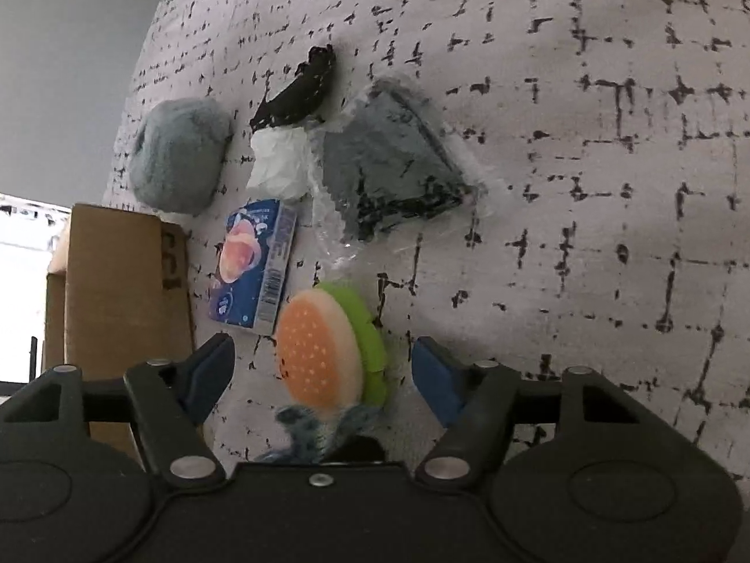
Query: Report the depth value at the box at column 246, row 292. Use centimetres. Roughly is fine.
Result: about 23 centimetres
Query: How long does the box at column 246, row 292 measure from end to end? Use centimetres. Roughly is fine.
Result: about 7 centimetres
